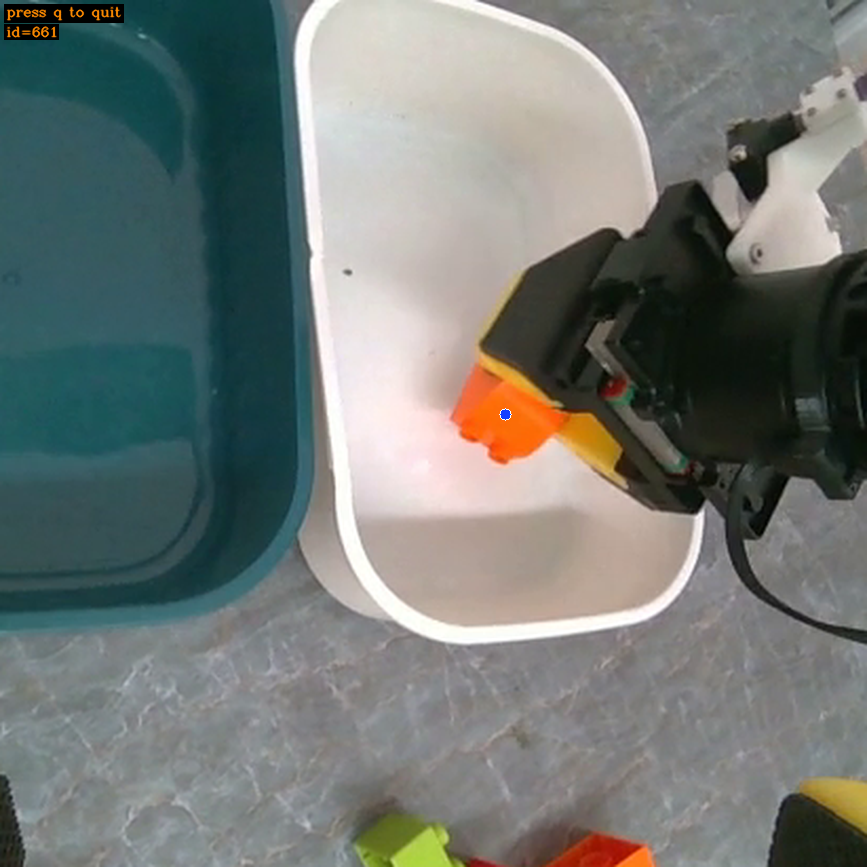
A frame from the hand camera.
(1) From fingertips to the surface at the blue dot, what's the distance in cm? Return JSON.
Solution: {"answer_cm": 24.4}
